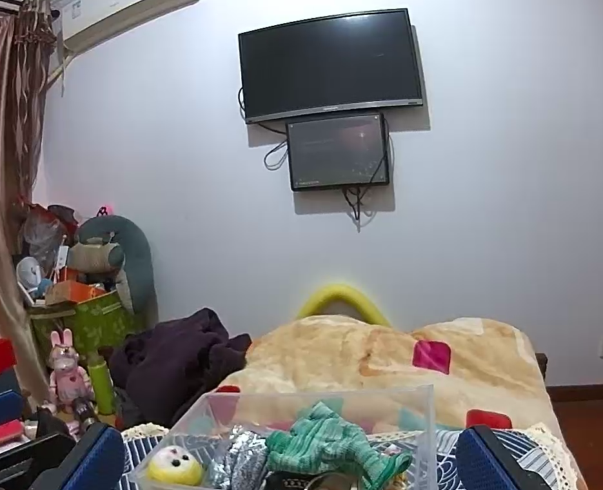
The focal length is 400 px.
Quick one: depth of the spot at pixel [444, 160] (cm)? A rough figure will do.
151 centimetres
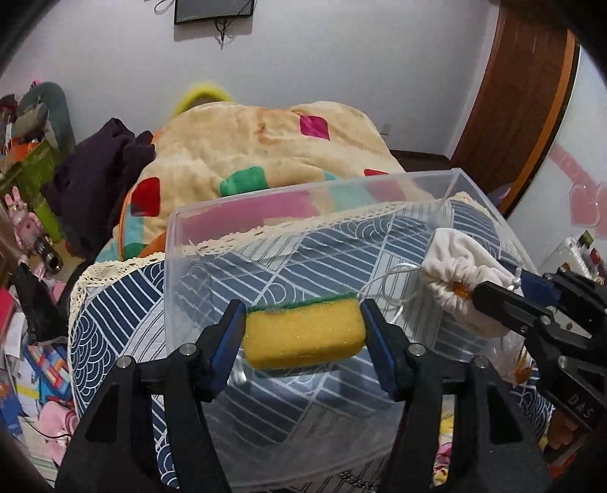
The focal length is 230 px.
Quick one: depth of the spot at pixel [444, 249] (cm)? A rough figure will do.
14 centimetres
